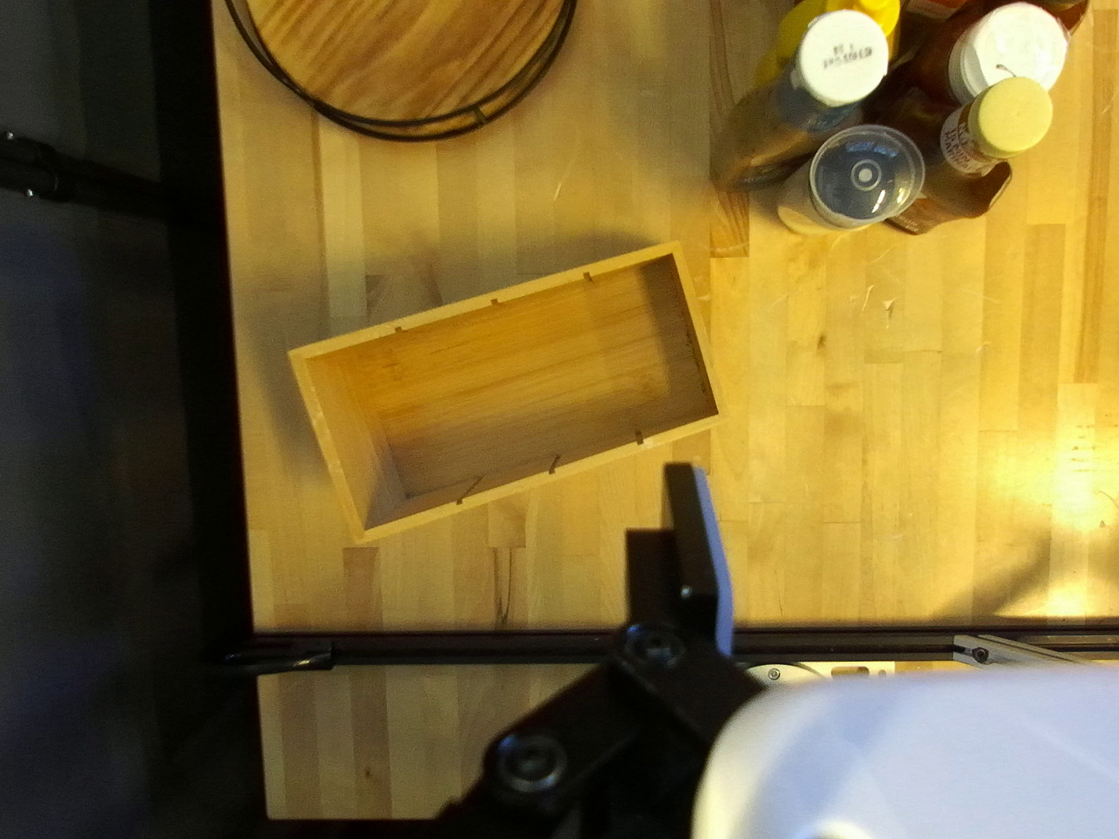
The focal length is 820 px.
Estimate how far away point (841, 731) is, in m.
0.074
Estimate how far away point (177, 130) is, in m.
0.813
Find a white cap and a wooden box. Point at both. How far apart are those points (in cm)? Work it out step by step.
White cap: pixel (844, 45), depth ≈ 37.5 cm
Wooden box: pixel (507, 388), depth ≈ 60.2 cm
Gap across the image ≈ 23.0 cm
Depth gap = 60.2 - 37.5 = 22.7 cm
Total distance = sqrt(gap across the image^2 + depth gap^2) = sqrt(23.0^2 + 22.7^2) = 32.3 cm
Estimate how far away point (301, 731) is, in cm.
65.0
